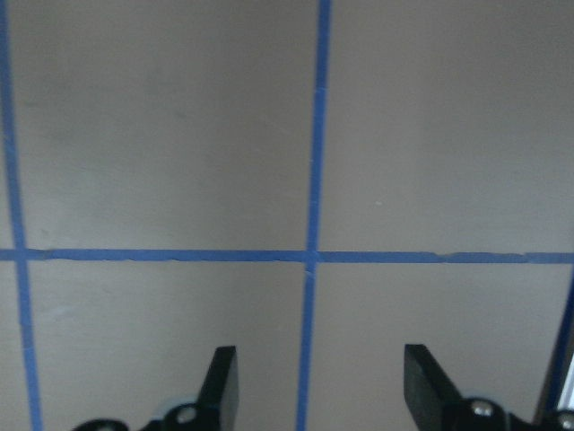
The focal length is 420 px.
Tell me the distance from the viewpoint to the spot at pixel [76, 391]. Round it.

37 cm

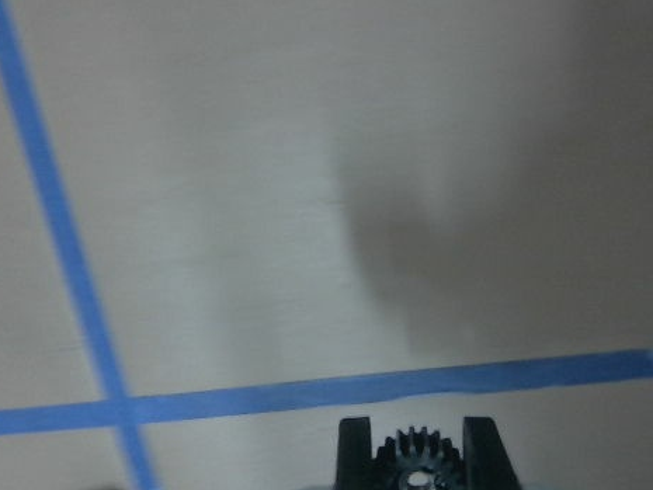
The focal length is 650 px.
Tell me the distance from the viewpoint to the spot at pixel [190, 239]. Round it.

21 cm

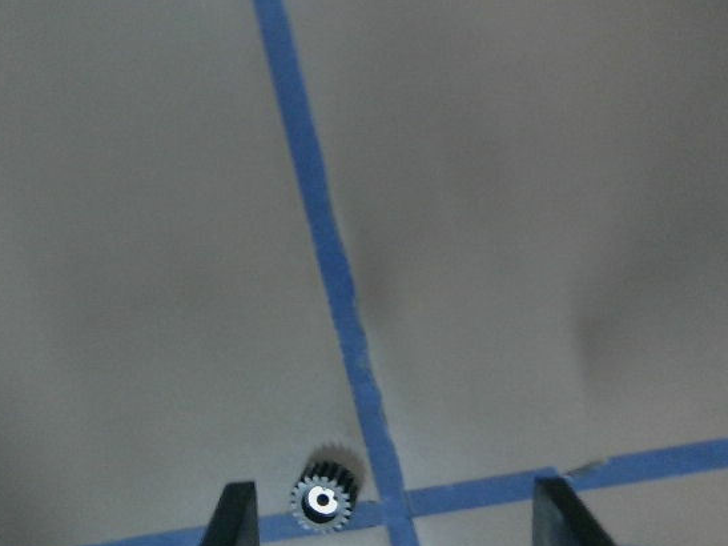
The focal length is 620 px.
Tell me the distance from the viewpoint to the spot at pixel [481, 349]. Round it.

20 cm

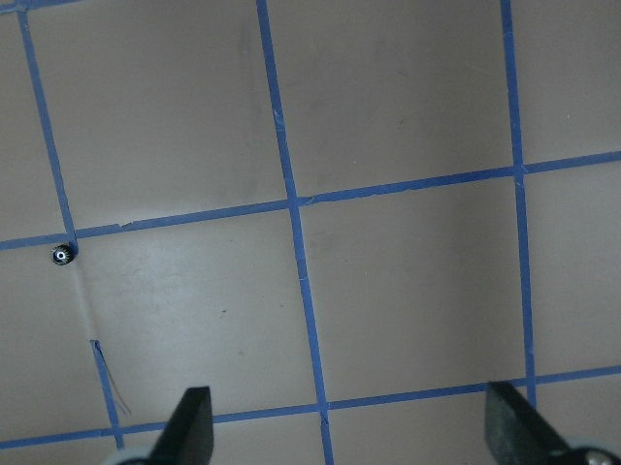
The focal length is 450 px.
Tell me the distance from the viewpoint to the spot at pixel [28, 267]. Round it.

50 cm

